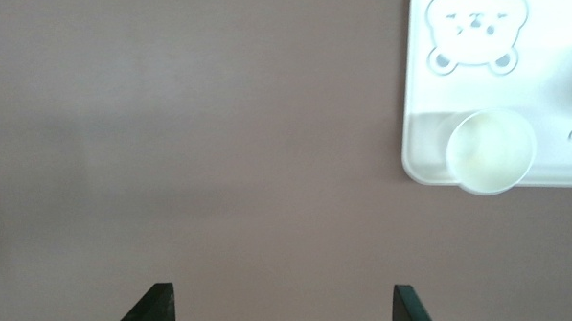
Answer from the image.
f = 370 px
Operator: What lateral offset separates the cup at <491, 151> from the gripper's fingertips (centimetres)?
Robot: 21.5 centimetres right.
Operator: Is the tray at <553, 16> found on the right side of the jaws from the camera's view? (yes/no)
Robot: Yes.
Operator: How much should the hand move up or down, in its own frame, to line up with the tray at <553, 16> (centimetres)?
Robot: 19.4 centimetres up.
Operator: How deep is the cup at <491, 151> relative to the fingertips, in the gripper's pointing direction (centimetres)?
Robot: About 25.1 centimetres.
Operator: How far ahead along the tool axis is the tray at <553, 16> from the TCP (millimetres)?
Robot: About 231 millimetres.
